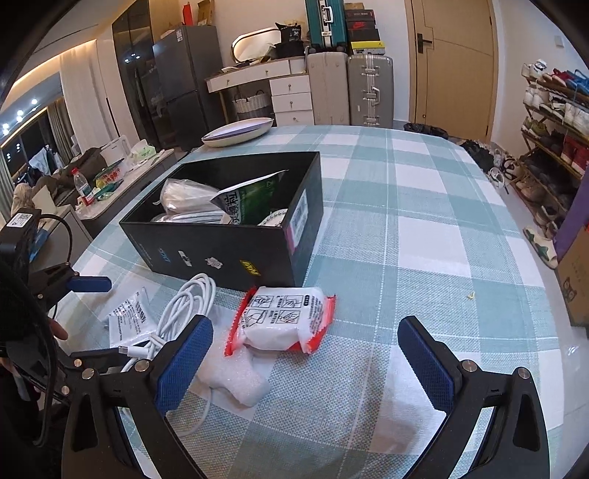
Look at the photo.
Pixel x=349, y=88 or pixel x=451, y=189: which one is nearer the camera?
Pixel x=451, y=189.

Pixel x=397, y=116 — depth? Roughly is fine. Write numbers in words.
One hundred seventy-eight centimetres.

camera to pixel x=334, y=167 distance pls
Roughly is fine. Write numbers in words.
Thirty-three centimetres.

Tell which is farther away: pixel x=355, y=403 or pixel x=388, y=72.
Pixel x=388, y=72.

If I drew a straight line from pixel x=349, y=88 to pixel x=388, y=72, how long would it be? Roughly is fine. Write numbers in words.
Thirty-four centimetres.

Q: distance between pixel x=334, y=271 and pixel x=334, y=167? Roughly is fine. Write numbers in words.
Twenty-one centimetres.

